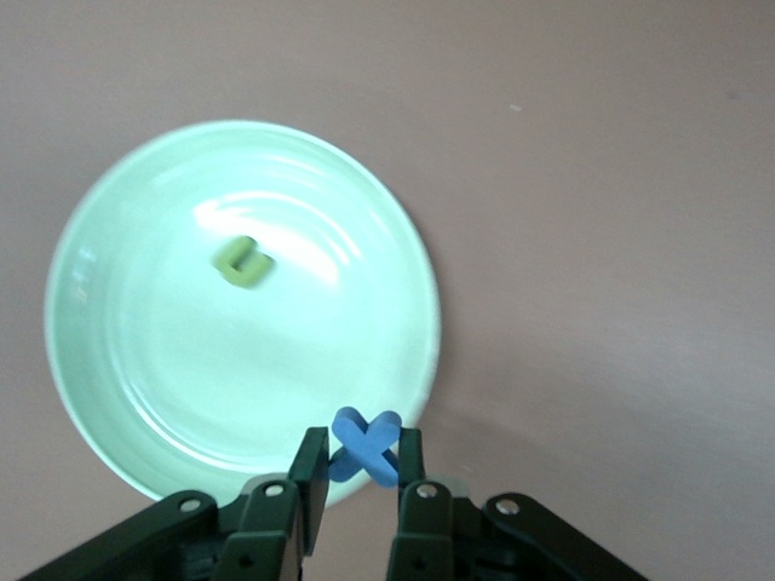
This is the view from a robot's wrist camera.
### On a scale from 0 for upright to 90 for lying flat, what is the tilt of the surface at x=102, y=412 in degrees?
43°

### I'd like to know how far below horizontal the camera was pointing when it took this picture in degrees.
86°

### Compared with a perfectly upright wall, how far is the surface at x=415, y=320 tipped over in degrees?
45°

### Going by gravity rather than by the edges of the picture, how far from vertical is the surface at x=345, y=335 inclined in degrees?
88°

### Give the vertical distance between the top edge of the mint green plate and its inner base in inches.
0.9 in

